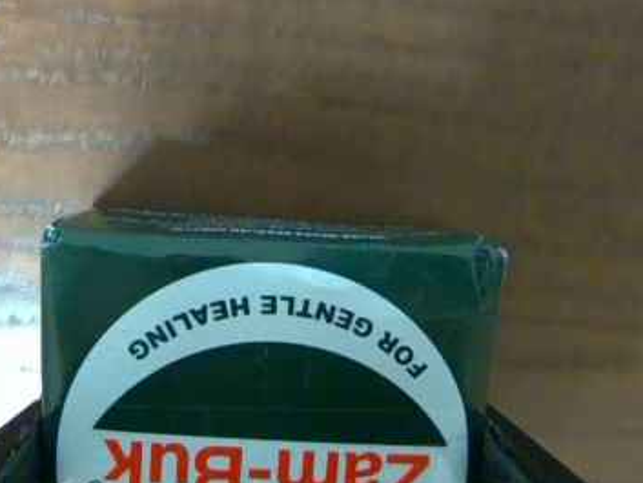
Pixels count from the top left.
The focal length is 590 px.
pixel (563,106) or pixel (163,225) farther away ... pixel (563,106)
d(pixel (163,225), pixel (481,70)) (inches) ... 2.4
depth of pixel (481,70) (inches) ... 4.1
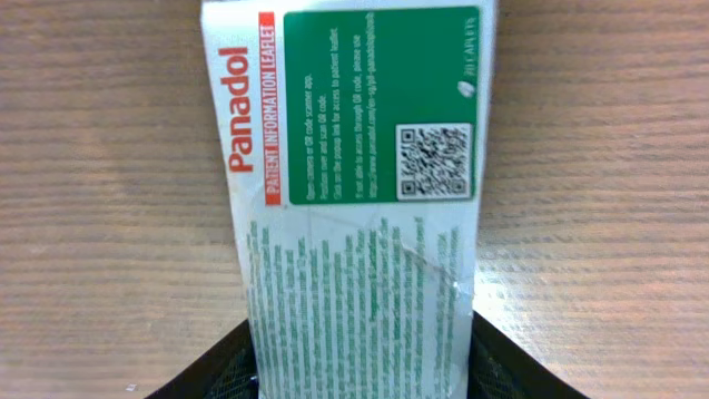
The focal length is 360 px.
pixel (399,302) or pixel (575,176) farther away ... pixel (575,176)
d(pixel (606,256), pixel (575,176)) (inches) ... 1.1
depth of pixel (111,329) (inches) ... 4.7
